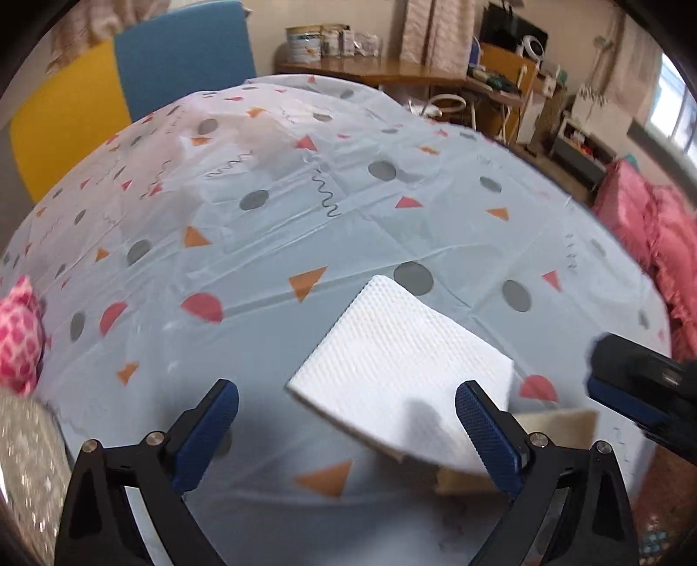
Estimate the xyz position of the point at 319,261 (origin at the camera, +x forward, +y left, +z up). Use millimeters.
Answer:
(204, 20, 33)

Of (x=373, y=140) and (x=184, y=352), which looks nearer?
(x=184, y=352)

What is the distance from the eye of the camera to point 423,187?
10.00 inches

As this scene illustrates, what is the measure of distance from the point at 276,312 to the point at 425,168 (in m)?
0.235

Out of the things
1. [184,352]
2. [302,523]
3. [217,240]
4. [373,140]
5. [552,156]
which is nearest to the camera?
[302,523]

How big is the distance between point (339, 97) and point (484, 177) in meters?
0.371

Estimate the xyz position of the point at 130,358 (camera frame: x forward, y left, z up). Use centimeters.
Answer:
(15.2, 16.5, -4.1)

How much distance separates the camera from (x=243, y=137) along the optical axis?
26.7 centimetres

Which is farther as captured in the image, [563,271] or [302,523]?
[563,271]

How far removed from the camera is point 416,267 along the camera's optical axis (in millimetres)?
203

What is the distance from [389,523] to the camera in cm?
11.2

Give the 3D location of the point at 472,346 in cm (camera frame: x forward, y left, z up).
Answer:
(16.2, -8.4, -2.8)

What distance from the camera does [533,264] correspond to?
0.212 meters

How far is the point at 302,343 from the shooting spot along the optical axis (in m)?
0.170

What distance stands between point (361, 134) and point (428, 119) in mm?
223

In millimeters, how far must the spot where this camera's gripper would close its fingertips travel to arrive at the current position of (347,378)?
21

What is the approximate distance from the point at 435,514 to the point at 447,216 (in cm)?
24.4

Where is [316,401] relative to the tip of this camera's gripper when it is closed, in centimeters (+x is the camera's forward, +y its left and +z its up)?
(1.3, 1.7, -2.0)

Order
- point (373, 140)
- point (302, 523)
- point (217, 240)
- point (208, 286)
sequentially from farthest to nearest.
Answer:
point (373, 140) → point (217, 240) → point (208, 286) → point (302, 523)

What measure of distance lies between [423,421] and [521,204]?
0.934 feet

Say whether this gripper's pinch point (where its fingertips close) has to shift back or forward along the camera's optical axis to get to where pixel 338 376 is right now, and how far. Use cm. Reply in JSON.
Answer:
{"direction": "forward", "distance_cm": 2.0}

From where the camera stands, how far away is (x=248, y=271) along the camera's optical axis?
196mm

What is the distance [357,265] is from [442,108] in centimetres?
93.7

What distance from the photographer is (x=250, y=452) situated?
133mm

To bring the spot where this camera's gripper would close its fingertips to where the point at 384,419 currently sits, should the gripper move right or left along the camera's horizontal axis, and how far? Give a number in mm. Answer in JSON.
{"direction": "right", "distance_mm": 21}

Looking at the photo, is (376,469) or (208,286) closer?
(376,469)

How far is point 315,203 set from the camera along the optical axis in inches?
9.19
